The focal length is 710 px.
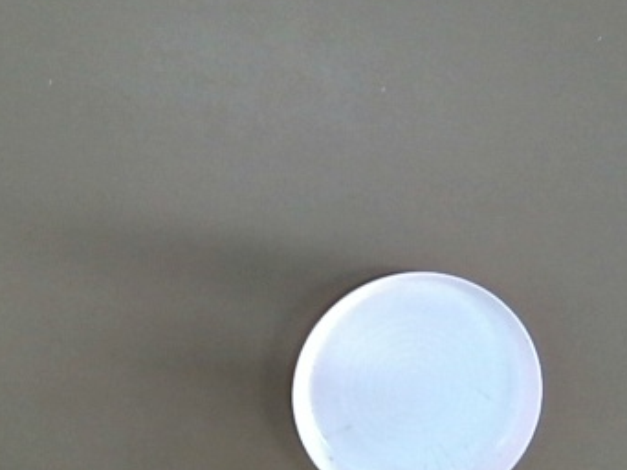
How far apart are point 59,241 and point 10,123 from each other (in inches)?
3.64

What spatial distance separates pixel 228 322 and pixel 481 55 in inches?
10.60

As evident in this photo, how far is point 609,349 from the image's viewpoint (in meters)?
0.547

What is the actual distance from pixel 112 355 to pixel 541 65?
1.257 feet

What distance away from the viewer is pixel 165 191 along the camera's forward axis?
519mm

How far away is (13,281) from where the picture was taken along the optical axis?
0.523m

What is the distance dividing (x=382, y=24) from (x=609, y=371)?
313mm

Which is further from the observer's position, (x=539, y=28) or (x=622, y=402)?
(x=622, y=402)

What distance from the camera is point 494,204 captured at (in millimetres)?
530

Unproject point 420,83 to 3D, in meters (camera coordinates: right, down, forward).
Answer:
(0.077, -0.109, 0.518)

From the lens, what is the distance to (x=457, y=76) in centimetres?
51.9

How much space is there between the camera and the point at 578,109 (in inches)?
20.67

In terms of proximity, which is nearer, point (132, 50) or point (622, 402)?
point (132, 50)

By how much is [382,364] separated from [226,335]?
11.9 cm

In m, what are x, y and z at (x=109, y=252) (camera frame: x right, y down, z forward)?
(-0.152, 0.013, 0.523)

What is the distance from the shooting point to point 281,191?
0.523 meters

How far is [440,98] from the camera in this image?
52.0 cm

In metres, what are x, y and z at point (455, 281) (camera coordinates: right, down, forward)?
(0.102, 0.034, 0.516)

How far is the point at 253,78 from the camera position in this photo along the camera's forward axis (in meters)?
0.513

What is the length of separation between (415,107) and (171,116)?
0.581 feet
